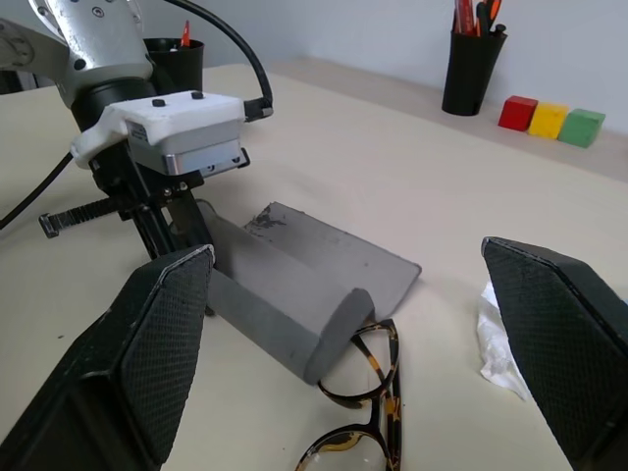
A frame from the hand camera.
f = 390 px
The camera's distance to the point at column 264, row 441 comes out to 182 mm.
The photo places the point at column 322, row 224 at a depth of 328 mm.
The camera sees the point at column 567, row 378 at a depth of 68 mm.
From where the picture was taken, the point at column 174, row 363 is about 74 mm away.
